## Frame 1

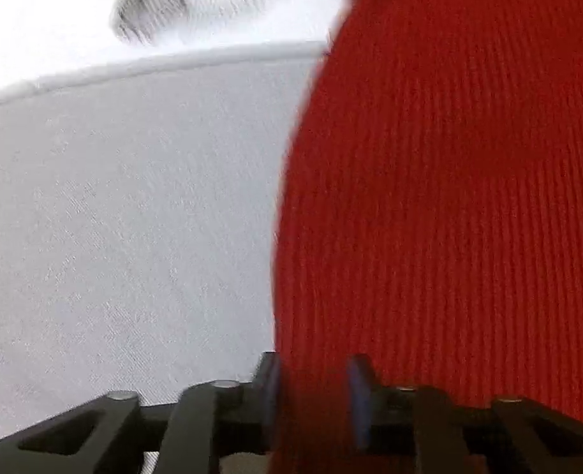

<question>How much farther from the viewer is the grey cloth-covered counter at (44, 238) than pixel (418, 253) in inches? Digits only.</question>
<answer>2.1</answer>
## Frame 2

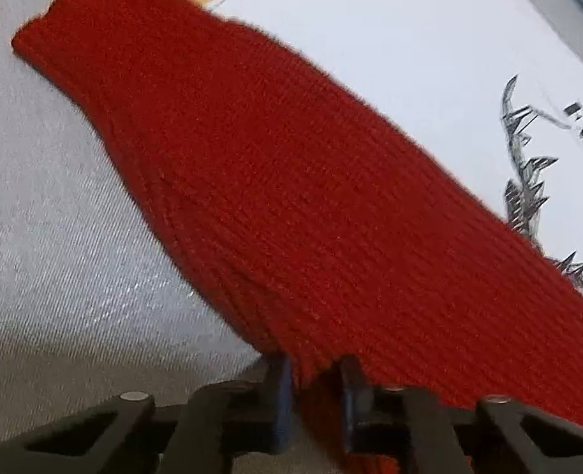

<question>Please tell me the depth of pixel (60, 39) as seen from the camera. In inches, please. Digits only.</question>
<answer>7.0</answer>
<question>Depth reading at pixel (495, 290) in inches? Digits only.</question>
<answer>7.1</answer>
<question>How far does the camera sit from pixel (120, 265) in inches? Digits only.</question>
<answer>6.6</answer>
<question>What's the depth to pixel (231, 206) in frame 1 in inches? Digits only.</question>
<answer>9.0</answer>
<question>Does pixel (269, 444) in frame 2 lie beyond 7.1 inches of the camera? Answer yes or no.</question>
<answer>no</answer>
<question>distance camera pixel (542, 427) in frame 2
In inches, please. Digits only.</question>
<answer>3.1</answer>
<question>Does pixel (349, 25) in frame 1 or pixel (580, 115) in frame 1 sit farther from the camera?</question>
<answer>pixel (349, 25) in frame 1</answer>
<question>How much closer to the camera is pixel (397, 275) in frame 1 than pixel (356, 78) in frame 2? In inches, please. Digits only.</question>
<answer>2.0</answer>
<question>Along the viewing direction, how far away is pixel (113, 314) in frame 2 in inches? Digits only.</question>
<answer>6.3</answer>
